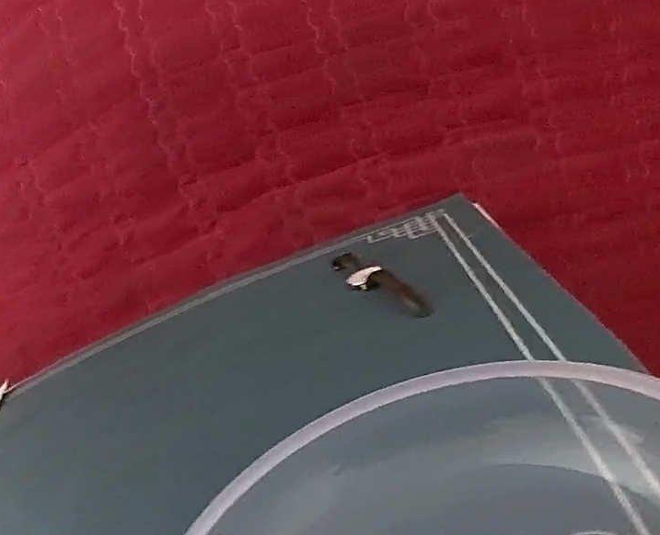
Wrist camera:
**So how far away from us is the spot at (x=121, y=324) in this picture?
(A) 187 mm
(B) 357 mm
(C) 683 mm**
C

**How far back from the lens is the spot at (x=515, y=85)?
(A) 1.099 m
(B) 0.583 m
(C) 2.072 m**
B

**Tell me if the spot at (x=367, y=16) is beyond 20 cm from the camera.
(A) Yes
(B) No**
A

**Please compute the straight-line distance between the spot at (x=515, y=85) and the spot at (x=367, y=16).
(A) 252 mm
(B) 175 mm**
B

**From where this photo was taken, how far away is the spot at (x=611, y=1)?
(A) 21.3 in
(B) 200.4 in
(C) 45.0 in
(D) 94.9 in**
A

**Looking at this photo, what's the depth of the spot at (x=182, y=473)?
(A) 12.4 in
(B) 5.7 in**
A

